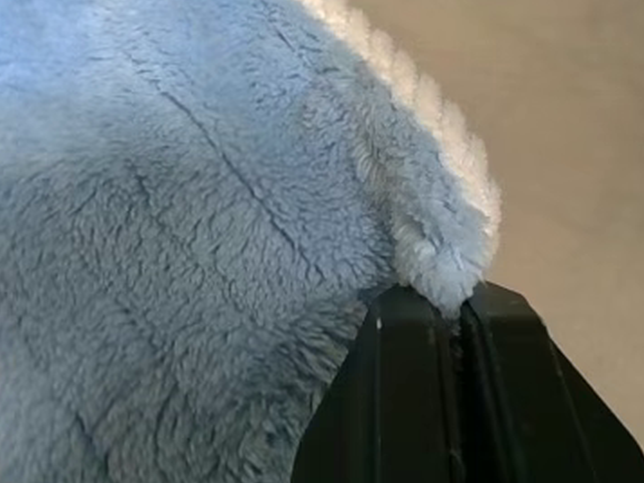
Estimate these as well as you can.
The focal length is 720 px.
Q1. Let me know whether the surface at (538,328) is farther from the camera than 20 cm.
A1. no

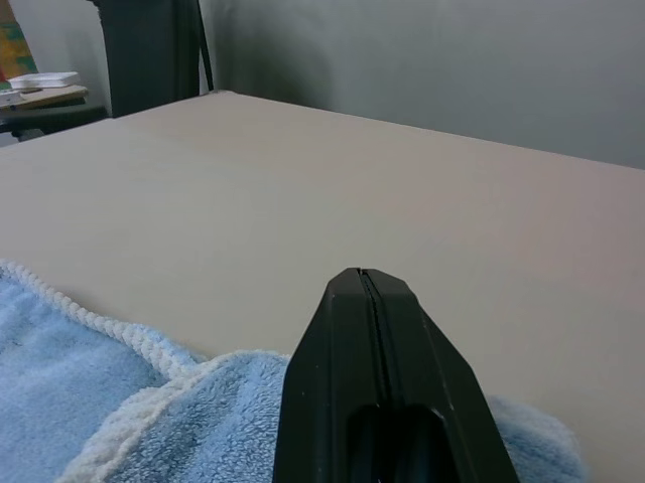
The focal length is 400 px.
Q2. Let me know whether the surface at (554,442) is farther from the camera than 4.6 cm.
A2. yes

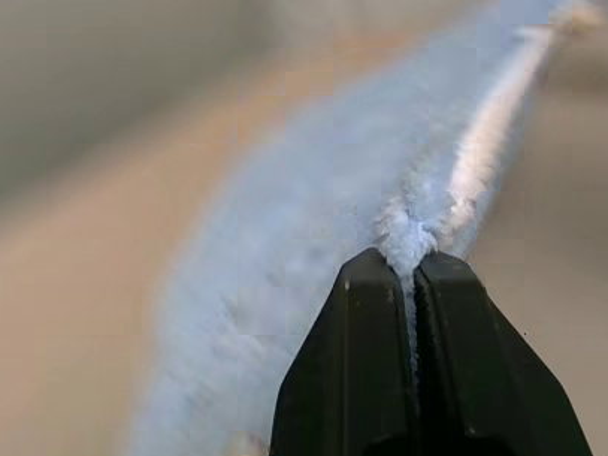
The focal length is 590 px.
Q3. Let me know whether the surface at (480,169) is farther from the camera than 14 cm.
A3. no

